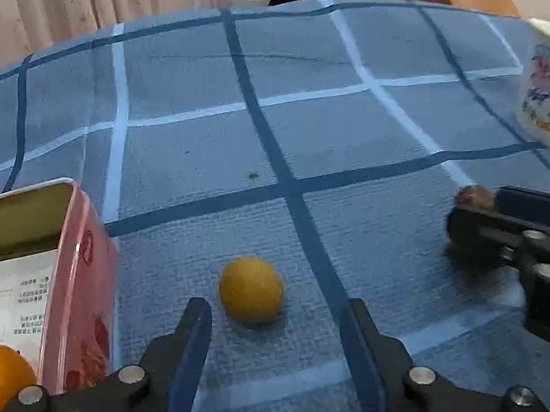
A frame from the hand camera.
Operator: need width of the yellow fruit at pixel (251, 293)
[centimetres]
Robot: 2.6
Operator: What depth would a depth sensor at the camera report for the yellow fruit at pixel (251, 293)? [centimetres]
Robot: 13.1
